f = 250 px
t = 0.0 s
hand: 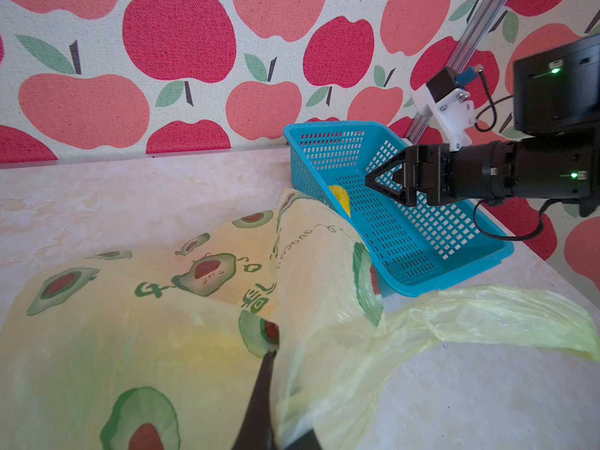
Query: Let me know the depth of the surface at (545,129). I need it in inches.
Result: 8.3 inches
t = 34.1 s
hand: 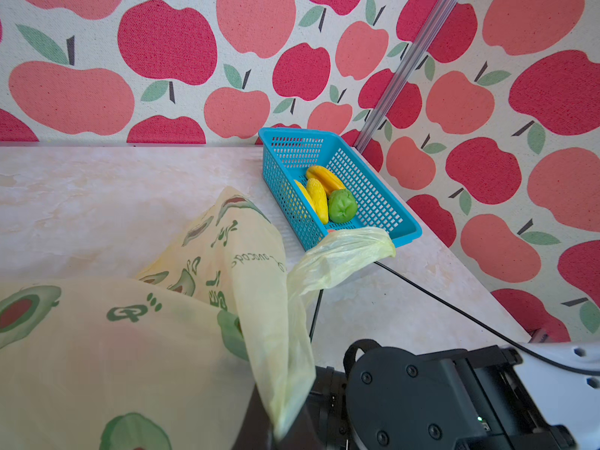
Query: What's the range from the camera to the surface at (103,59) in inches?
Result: 16.6 inches
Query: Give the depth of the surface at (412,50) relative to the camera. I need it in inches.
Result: 31.5 inches
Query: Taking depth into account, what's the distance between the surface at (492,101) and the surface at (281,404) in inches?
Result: 34.1 inches
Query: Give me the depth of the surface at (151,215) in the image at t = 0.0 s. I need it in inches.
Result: 15.5 inches
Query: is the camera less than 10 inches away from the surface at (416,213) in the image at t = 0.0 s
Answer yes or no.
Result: no
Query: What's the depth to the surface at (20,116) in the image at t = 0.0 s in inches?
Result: 14.4 inches
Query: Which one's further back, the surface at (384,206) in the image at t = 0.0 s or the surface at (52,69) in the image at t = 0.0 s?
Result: the surface at (384,206) in the image at t = 0.0 s
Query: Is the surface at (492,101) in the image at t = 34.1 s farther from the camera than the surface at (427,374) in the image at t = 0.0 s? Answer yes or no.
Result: yes
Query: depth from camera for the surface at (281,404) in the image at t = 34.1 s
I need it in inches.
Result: 2.7 inches
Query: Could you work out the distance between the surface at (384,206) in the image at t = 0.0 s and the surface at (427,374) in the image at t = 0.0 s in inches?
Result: 12.0 inches
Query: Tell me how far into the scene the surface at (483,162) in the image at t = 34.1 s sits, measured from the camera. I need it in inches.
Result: 28.6 inches
